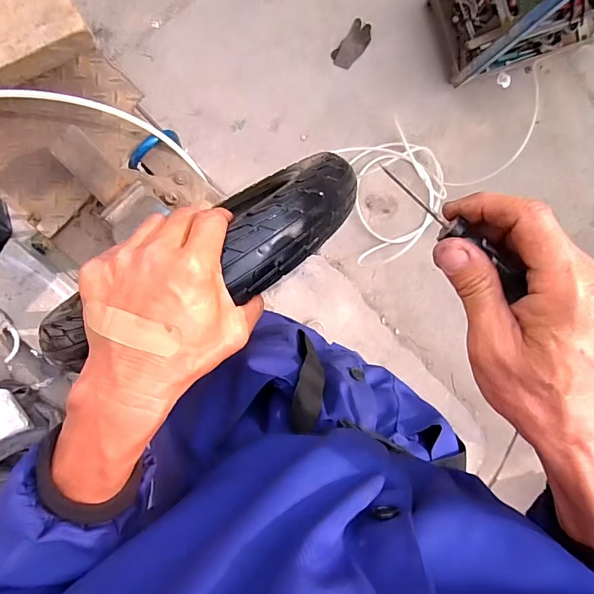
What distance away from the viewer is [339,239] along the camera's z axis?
1.525 m

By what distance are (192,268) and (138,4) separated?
146.3 cm

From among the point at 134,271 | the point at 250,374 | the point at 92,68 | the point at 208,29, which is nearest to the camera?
the point at 134,271

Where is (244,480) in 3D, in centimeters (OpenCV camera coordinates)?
(-3.6, 12.6, 29.0)

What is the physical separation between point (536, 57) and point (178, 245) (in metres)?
1.680

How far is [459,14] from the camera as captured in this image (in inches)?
55.24

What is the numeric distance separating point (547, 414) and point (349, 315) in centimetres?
124.0

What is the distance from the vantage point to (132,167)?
2.587ft

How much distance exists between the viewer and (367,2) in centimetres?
140.4

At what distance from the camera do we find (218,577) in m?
0.213

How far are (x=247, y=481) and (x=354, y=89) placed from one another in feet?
4.858

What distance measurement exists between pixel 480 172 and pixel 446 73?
383 millimetres

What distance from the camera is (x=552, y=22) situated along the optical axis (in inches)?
46.68

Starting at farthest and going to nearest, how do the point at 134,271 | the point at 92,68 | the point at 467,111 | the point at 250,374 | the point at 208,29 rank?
the point at 467,111 > the point at 208,29 > the point at 92,68 > the point at 250,374 > the point at 134,271

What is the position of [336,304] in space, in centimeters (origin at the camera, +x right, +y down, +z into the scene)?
(13.7, 2.6, 146.0)

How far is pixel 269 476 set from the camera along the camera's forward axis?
28.4 cm

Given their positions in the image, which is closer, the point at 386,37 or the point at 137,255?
the point at 137,255

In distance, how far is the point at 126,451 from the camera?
259 mm

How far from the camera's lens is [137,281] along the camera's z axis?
0.263 meters

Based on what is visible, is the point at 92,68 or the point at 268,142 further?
the point at 268,142

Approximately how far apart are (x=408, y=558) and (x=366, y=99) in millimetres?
1531

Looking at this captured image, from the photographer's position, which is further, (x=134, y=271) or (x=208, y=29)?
(x=208, y=29)

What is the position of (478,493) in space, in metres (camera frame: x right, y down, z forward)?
(0.133, 0.144, 0.310)
